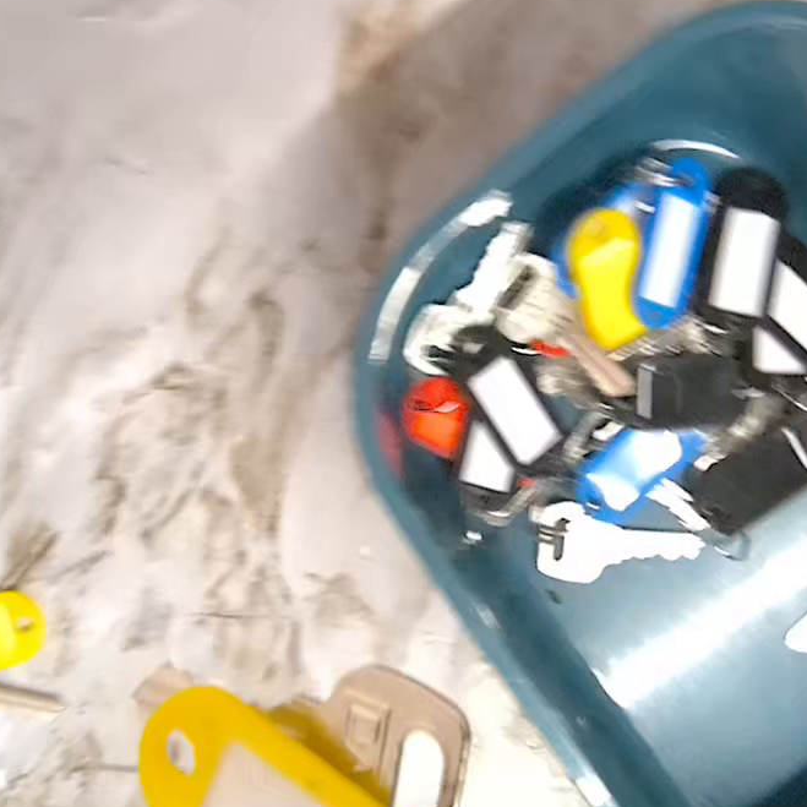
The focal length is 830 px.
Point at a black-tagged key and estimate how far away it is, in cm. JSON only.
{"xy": [687, 386], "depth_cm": 26.1}
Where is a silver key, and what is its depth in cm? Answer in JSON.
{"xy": [581, 544], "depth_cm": 26.9}
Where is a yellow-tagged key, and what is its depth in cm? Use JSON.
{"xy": [605, 243], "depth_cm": 24.5}
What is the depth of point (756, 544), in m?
0.275
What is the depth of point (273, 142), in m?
0.259
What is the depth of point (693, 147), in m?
0.260
